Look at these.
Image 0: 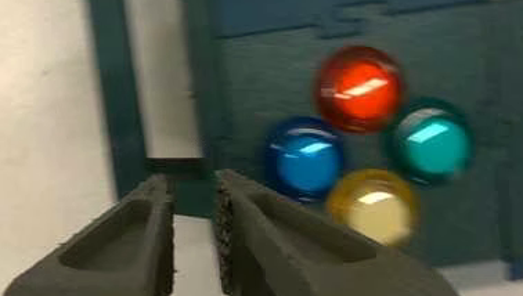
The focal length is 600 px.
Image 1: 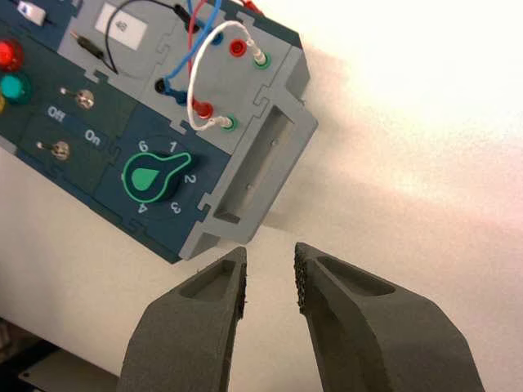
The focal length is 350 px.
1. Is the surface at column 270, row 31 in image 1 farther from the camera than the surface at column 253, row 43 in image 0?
yes
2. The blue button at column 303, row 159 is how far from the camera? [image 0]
~8.7 inches
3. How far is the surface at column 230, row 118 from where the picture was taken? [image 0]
~8.8 inches
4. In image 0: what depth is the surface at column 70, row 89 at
~11.5 inches
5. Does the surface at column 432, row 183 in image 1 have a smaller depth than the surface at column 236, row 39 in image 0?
no
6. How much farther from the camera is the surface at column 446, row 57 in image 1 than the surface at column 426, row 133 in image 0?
3.7 inches
